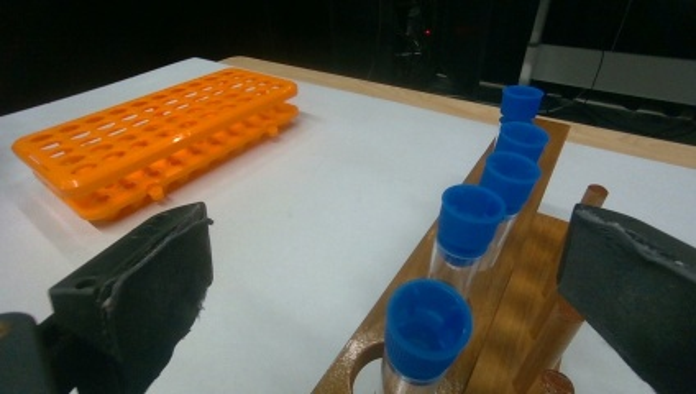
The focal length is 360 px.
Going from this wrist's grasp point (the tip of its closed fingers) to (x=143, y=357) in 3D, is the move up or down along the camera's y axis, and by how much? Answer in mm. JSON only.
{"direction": "down", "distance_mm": 22}

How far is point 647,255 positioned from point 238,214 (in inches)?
10.68

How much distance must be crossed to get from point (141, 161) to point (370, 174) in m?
0.19

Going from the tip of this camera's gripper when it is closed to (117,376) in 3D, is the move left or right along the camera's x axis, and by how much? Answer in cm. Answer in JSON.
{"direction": "left", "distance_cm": 4.6}

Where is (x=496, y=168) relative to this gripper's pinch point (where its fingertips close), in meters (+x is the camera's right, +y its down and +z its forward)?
(0.038, -0.015, 0.000)

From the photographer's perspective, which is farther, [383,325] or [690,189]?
[690,189]

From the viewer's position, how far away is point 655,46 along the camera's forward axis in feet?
4.80

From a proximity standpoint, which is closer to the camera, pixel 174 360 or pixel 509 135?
pixel 509 135

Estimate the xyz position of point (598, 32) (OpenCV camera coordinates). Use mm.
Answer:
(1069, -700, 1507)

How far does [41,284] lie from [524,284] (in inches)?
12.35

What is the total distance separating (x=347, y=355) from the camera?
10.8 cm

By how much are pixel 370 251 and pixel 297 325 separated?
0.07 meters

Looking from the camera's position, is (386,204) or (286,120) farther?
(286,120)

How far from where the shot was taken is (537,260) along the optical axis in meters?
0.22

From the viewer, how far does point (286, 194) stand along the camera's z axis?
0.31m

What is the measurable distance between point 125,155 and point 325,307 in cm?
20.3

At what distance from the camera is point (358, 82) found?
1.906ft

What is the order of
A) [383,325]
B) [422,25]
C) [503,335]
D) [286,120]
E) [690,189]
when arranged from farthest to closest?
[422,25] > [286,120] > [690,189] > [503,335] > [383,325]

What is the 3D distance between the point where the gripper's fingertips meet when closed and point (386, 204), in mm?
185

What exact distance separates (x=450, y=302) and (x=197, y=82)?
1.360 feet

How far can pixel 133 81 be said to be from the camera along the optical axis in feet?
1.89

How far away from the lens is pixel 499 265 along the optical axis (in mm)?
129

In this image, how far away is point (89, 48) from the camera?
3.227ft

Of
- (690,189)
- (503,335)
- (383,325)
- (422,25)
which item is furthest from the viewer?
(422,25)

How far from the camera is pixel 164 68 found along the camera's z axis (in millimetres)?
627

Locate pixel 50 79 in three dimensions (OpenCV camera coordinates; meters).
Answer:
(-0.770, -0.303, 0.918)

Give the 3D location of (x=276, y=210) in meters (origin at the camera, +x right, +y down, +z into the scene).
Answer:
(-0.059, 0.012, 0.296)
